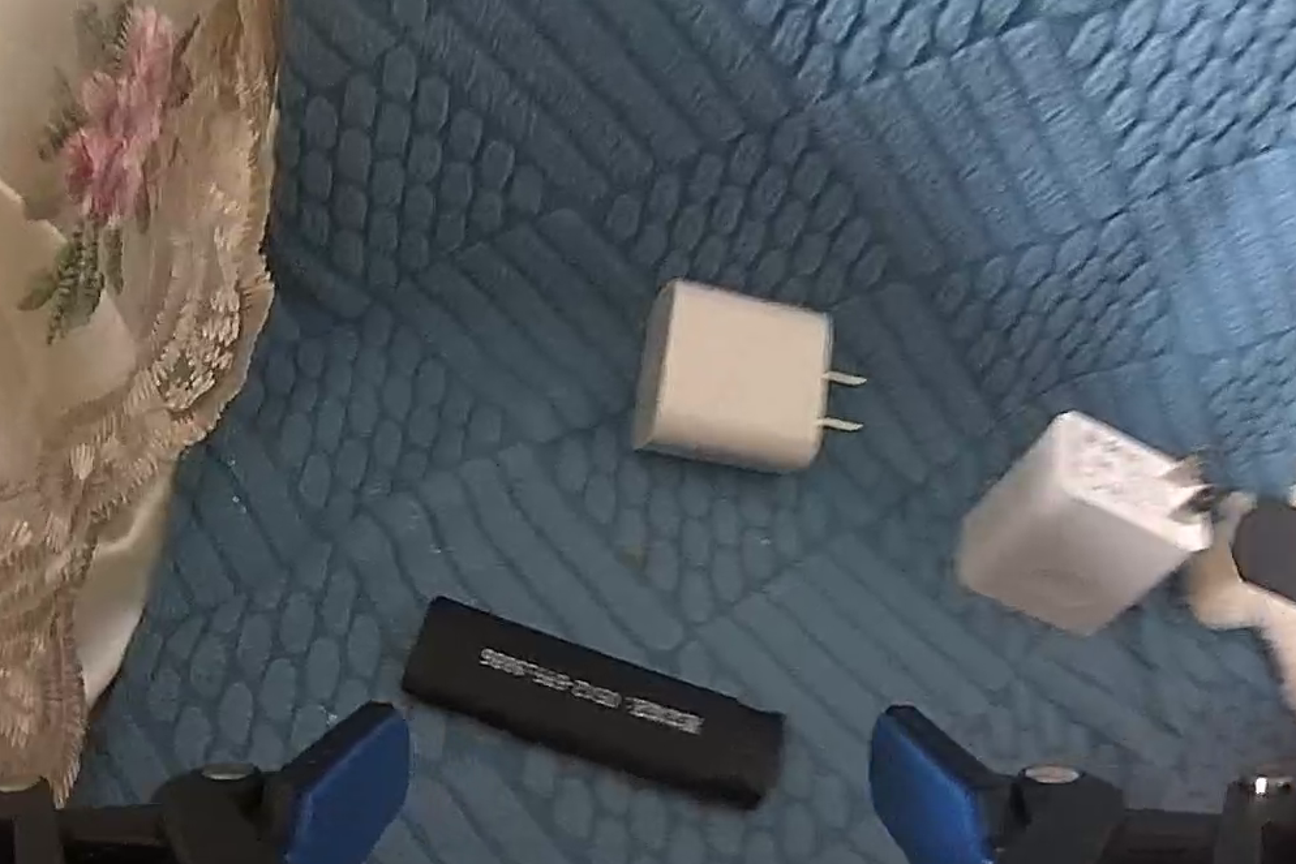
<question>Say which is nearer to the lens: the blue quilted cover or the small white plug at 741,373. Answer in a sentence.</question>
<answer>Between the blue quilted cover and the small white plug at 741,373, the lens is nearest to the blue quilted cover.</answer>
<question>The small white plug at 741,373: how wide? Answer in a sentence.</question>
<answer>The physical width of the small white plug at 741,373 comes out to 1.6 inches.</answer>
